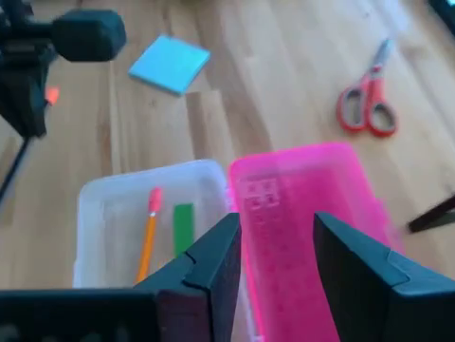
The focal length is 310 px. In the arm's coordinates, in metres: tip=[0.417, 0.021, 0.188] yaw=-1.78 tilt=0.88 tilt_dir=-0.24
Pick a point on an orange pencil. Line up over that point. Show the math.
Orange pencil: at (154, 204)
Going straight down, the gripper lands at: (255, 298)
Error right in the image ≈ -0.100 m
Error up in the image ≈ 0.085 m
Image right, in the arm's axes = (cos(yaw), sin(yaw)) = (cos(-1.78), sin(-1.78)) = (-0.208, -0.978)
Image up, in the arm's axes = (-sin(yaw), cos(yaw)) = (0.978, -0.208)
Move = error right * image right + error up * image up = -0.100 * (-0.208, -0.978) + 0.085 * (0.978, -0.208) = (0.104, 0.080) m
Target = tip + move = (0.417, 0.021) + (0.104, 0.080) = (0.521, 0.101) m
Length of the move = sqrt(0.104^2 + 0.080^2) = 0.131 m
Lined up before the move (within 0.02 m)? 0.131 >= 0.02, so no
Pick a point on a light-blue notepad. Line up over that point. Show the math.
Light-blue notepad: at (167, 66)
Going straight down, the gripper lands at: (255, 298)
Error right in the image ≈ -0.112 m
Error up in the image ≈ 0.273 m
Image right, in the arm's axes = (cos(yaw), sin(yaw)) = (cos(-1.78), sin(-1.78)) = (-0.208, -0.978)
Image up, in the arm's axes = (-sin(yaw), cos(yaw)) = (0.978, -0.208)
Move = error right * image right + error up * image up = -0.112 * (-0.208, -0.978) + 0.273 * (0.978, -0.208) = (0.290, 0.053) m
Target = tip + move = (0.417, 0.021) + (0.290, 0.053) = (0.707, 0.074) m
Length of the move = sqrt(0.290^2 + 0.053^2) = 0.295 m
Lined up before the move (within 0.02 m)? 0.295 >= 0.02, so no
